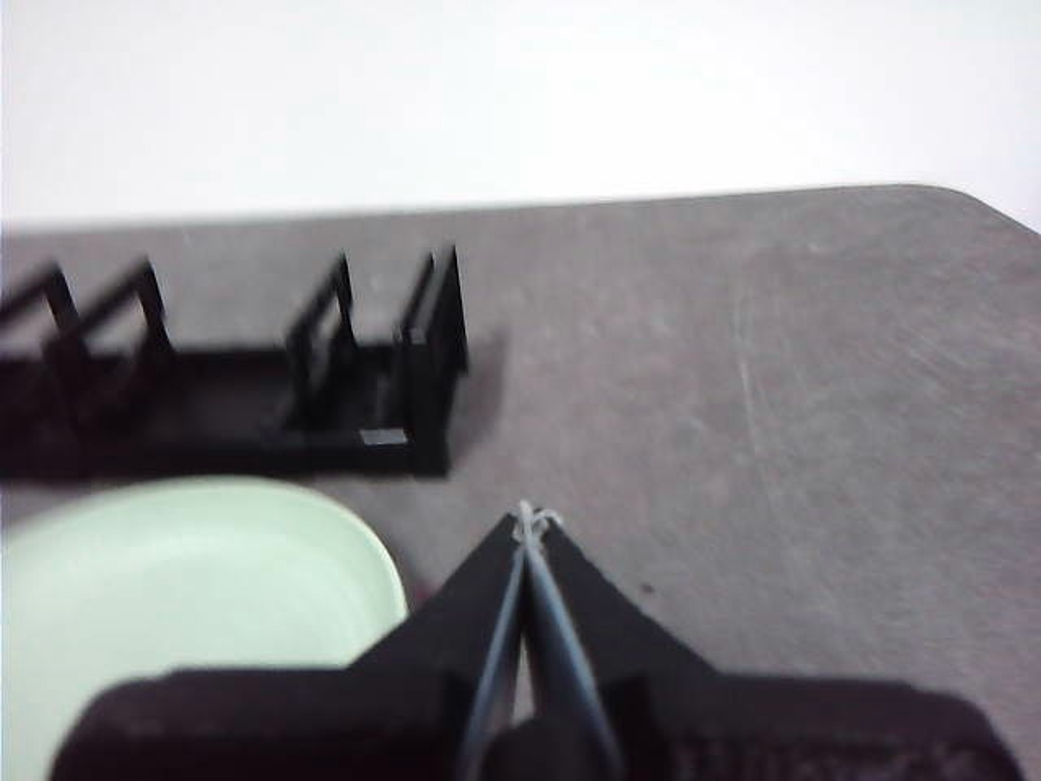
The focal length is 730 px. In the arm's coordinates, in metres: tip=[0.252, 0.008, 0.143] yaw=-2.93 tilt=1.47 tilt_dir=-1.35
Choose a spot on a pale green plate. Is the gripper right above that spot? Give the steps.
Pale green plate: at (153, 578)
Going straight down, the gripper lands: below the image
Offset right in the image ≈ -0.168 m
Offset up in the image ≈ 0.136 m
Image right, in the arm's axes = (cos(yaw), sin(yaw)) = (cos(-2.93), sin(-2.93)) = (-0.978, -0.210)
Image up, in the arm's axes = (-sin(yaw), cos(yaw)) = (0.210, -0.978)
Move = offset right × image right + offset up × image up = -0.168 × (-0.978, -0.210) + 0.136 × (0.210, -0.978) = (0.193, -0.098) m
Target = tip + move = (0.252, 0.008) + (0.193, -0.098) = (0.445, -0.090) m
Distance to move = √(0.193² + (-0.098)²) = 0.216 m
Lined up (within 0.02 m)? 0.216 ≥ 0.02, so no
